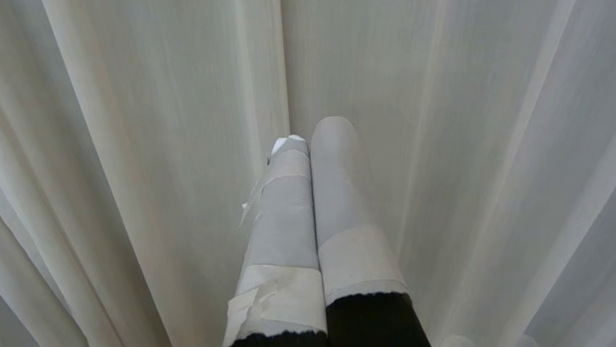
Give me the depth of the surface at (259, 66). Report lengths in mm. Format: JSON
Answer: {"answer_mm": 480}
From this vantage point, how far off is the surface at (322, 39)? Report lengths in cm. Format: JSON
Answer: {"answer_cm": 47}
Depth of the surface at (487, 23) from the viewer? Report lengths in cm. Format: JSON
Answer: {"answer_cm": 45}
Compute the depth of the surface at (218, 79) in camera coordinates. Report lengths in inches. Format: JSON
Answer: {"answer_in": 19}
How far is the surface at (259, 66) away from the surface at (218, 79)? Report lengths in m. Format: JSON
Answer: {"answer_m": 0.05}
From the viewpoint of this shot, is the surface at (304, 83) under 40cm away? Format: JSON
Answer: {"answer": false}
